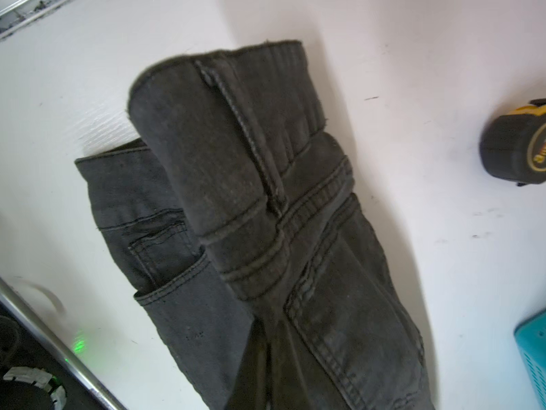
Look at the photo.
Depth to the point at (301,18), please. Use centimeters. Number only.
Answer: 17.2
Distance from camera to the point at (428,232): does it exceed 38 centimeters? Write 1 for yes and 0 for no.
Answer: 0
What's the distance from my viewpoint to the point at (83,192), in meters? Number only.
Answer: 0.188
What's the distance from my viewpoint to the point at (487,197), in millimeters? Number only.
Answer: 235
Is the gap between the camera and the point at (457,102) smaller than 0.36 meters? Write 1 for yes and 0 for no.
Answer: 1
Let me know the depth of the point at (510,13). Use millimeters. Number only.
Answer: 189
